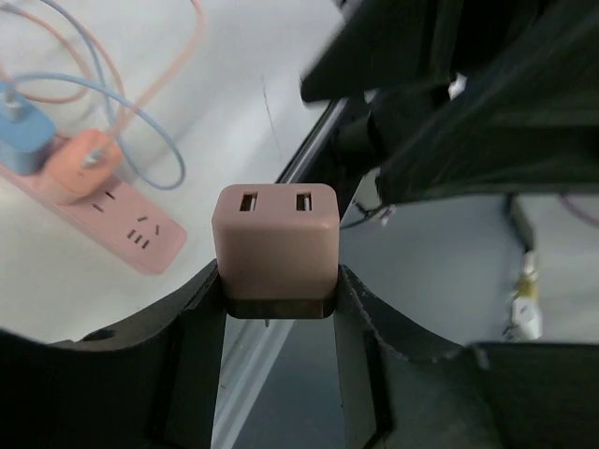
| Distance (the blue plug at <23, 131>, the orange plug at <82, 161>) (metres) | 0.032 |
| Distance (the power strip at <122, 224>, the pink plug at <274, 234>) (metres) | 0.196 |
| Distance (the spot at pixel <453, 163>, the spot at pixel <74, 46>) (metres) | 0.326 |
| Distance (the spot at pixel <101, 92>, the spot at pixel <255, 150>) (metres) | 0.151 |
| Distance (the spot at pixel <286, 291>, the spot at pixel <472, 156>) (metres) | 0.071 |
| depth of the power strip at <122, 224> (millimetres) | 267 |
